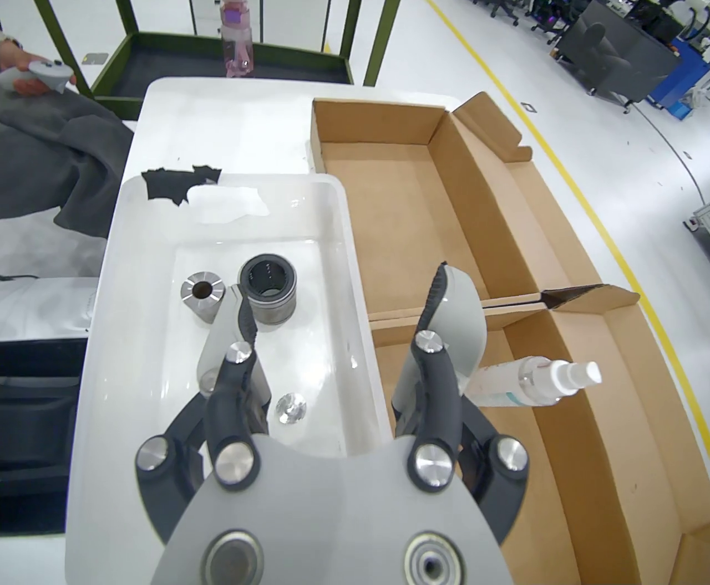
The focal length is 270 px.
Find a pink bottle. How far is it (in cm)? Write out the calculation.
Location: (235, 38)
Edges: (221, 39), (252, 37)
Apparent size = sqrt((252 - 221)^2 + (39 - 37)^2) = 31 px
Actual size ≈ 7.5 cm
Distance = focal length * actual size / apparent size = 270 * 7.5 / 31 = 65.3 cm
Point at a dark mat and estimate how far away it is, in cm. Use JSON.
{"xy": [183, 66], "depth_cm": 73.0}
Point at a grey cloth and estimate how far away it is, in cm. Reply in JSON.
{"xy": [66, 150], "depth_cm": 40.6}
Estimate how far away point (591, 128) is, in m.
2.079
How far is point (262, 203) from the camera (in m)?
0.274
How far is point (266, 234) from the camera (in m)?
0.321
